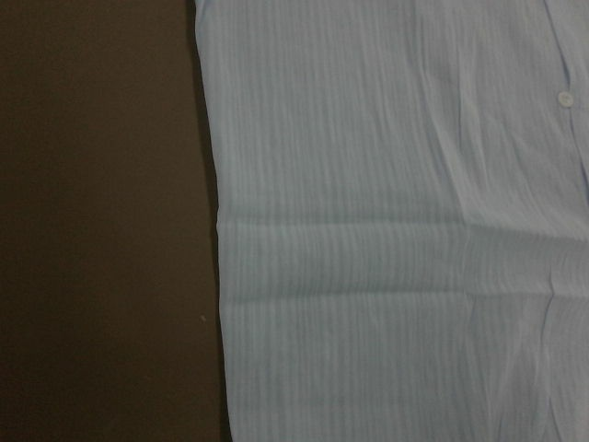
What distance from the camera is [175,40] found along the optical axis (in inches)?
10.01

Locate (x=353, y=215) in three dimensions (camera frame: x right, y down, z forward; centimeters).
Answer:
(3.5, -0.5, 25.6)

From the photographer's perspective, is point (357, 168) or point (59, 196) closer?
point (59, 196)

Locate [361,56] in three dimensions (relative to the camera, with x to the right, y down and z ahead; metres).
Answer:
(0.044, -0.111, 0.285)

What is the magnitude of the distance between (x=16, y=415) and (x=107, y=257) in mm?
80

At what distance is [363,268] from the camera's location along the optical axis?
249 millimetres

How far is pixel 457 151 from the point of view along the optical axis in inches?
11.32

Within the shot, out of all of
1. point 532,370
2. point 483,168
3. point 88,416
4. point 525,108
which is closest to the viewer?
point 88,416

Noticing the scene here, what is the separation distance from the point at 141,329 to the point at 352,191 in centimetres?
14.0

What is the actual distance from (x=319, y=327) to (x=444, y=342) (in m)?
0.077

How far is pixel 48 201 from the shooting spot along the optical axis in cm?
21.5

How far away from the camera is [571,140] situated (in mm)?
317

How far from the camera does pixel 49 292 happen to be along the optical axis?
205mm

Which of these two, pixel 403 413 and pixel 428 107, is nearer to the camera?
pixel 403 413

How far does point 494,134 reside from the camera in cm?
29.9

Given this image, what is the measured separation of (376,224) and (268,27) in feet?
0.465

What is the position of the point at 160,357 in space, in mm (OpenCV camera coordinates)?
(-66, 66, 211)

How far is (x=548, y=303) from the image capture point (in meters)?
0.276

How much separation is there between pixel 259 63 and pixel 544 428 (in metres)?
0.281

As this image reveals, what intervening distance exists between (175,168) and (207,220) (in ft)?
0.111

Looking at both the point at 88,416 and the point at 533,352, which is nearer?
the point at 88,416

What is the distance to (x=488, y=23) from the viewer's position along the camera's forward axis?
32.3cm

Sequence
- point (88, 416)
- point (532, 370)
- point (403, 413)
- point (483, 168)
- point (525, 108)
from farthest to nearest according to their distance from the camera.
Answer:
point (525, 108)
point (483, 168)
point (532, 370)
point (403, 413)
point (88, 416)
